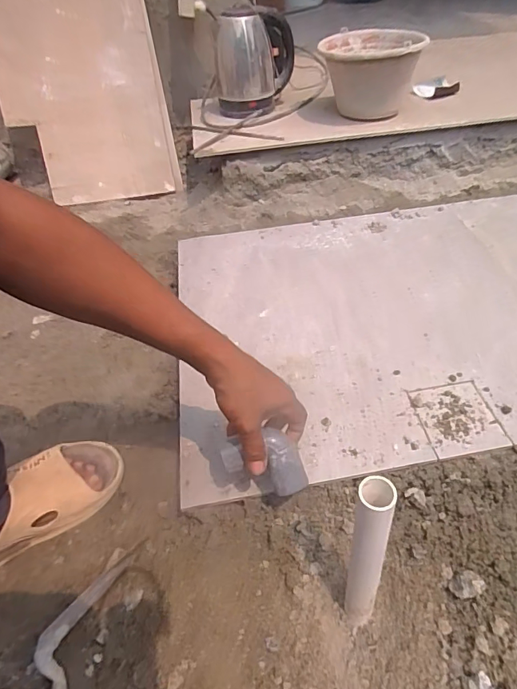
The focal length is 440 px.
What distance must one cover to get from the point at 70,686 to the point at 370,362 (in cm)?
51.3

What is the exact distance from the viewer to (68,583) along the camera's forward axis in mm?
534

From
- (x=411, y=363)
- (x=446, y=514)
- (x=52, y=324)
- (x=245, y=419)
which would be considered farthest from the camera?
(x=52, y=324)

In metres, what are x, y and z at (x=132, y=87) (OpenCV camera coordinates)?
(-0.313, -0.662, 1.153)

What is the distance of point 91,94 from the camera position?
1.14 metres

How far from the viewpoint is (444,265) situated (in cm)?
80.6

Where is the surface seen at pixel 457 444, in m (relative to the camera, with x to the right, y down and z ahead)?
(0.256, 0.126, 0.546)

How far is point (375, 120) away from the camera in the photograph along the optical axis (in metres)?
1.06

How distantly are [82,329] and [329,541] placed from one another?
605mm

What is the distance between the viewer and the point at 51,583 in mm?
537

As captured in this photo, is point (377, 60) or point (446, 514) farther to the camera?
point (377, 60)

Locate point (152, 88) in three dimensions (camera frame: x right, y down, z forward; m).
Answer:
(-0.262, -0.661, 1.154)

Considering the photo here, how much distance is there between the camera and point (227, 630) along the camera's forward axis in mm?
469

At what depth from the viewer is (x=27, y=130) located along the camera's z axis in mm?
1158

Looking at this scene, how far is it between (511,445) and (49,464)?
1.942ft

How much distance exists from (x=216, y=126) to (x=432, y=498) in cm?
98.9

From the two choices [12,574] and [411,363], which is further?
[411,363]

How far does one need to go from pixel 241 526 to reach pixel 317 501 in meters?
0.10

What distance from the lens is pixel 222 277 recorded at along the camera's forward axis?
0.84m

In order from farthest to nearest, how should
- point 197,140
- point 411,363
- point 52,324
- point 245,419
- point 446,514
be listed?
point 197,140 → point 52,324 → point 411,363 → point 446,514 → point 245,419

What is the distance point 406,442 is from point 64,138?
110.2 centimetres

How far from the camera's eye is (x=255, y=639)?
1.543 feet

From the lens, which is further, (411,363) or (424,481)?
(411,363)
